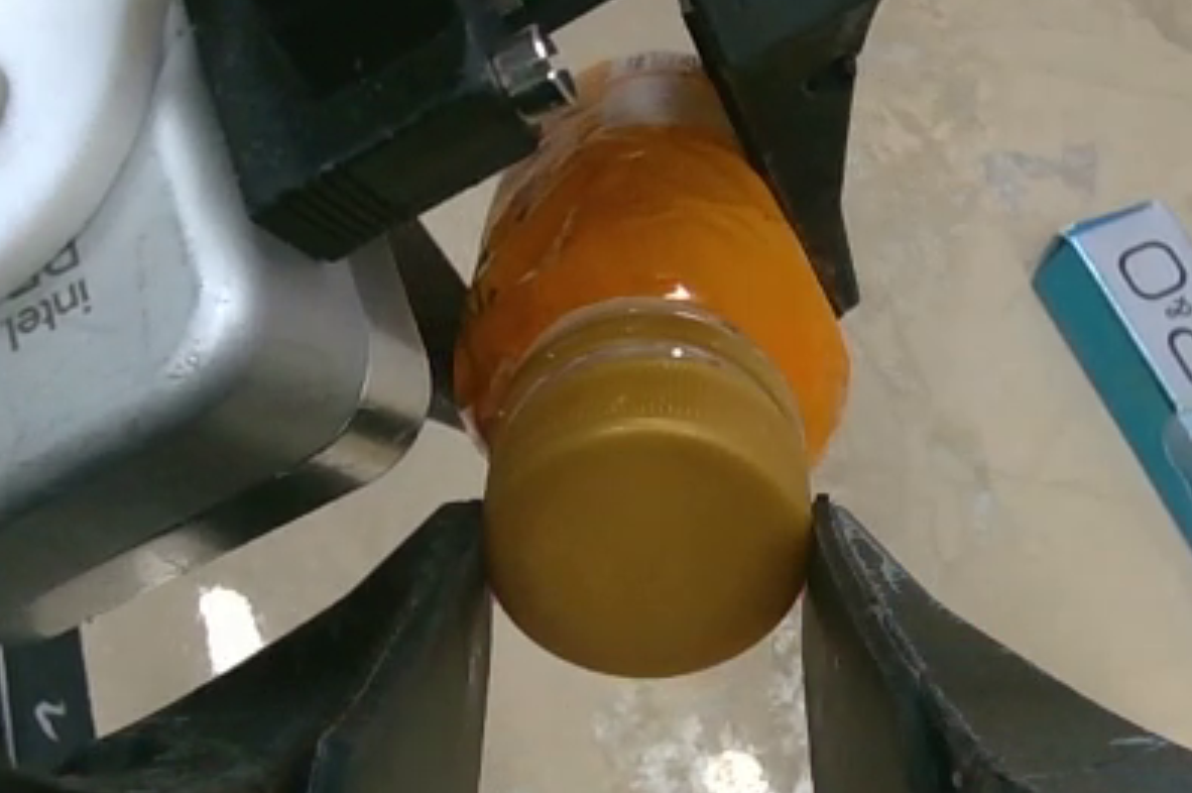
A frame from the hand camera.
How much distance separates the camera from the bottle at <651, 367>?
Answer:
approximately 13.9 cm
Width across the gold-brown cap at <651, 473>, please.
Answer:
approximately 3.7 cm
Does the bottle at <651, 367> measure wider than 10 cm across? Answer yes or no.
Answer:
no
